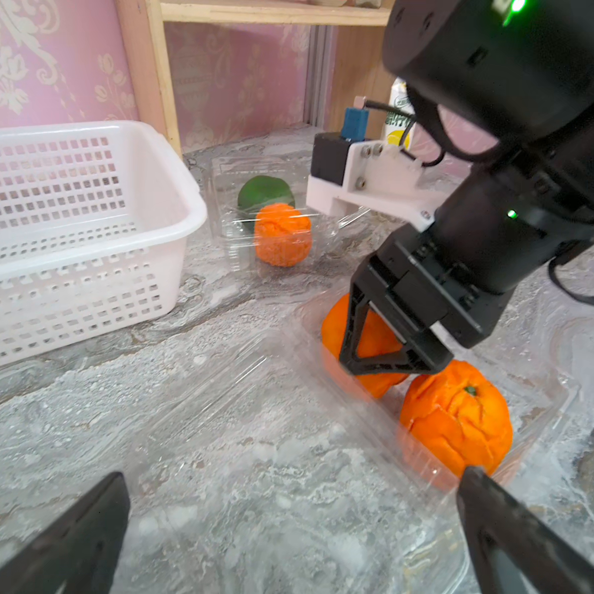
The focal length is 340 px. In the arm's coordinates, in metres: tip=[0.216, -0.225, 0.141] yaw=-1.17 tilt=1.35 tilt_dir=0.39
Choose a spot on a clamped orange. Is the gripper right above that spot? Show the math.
Clamped orange: pixel (374, 338)
Spot straight below the gripper: below the picture
Offset right in the picture: about 0.055 m
Offset up in the picture: about 0.108 m
Picture right, in the arm's axes = (cos(yaw), sin(yaw)) = (cos(-1.17), sin(-1.17)) = (0.390, -0.921)
Picture up, in the arm's axes = (-sin(yaw), cos(yaw)) = (0.921, 0.390)
Move = offset right * picture right + offset up * picture up = 0.055 * (0.390, -0.921) + 0.108 * (0.921, 0.390) = (0.121, -0.009) m
New position = tip + move = (0.216, -0.225) + (0.121, -0.009) = (0.337, -0.234) m
Length of the move = sqrt(0.121^2 + (-0.009)^2) = 0.121 m
Lined up (within 0.02 m)? 0.121 >= 0.02, so no
